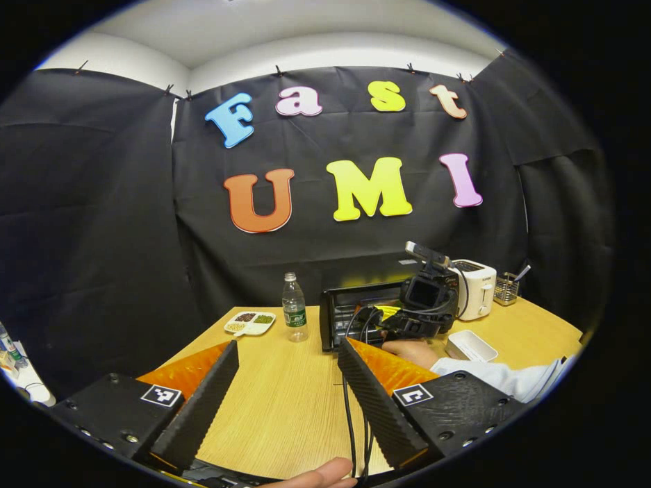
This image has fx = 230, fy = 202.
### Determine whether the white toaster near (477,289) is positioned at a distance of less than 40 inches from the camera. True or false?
true

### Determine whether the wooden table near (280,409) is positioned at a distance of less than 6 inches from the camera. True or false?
false

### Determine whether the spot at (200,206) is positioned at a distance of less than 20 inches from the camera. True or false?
false

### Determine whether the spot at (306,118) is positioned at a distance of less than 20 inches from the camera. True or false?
false

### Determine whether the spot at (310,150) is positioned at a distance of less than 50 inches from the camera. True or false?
true

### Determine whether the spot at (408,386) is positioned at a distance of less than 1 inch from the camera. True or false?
false

